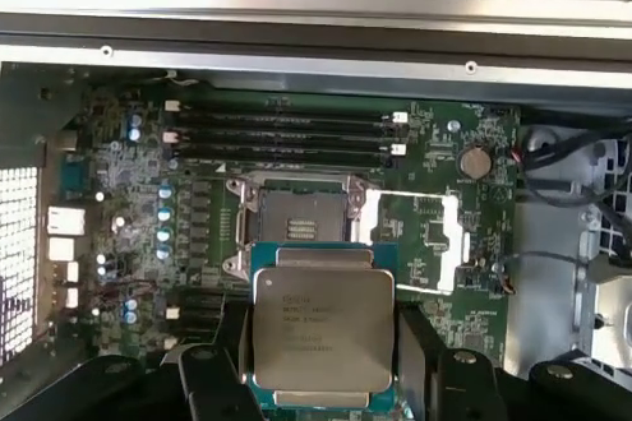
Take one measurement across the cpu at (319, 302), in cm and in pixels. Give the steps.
Physical size ≈ 5.0 cm
Edge pixels: (318, 407), (321, 244)
Apparent size = √((321 − 318)² + (407 − 244)²) = 163 px
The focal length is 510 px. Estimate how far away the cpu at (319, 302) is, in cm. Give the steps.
Depth = focal length × physical size / apparent size = 510 × 5.0 / 163 = 15.6 cm
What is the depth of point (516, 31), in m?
0.189
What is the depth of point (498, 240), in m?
0.341
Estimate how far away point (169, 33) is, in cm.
19.0
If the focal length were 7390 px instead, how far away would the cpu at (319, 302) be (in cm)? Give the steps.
Depth = focal length × physical size / apparent size = 7390 × 5.0 / 163 = 226.7 cm
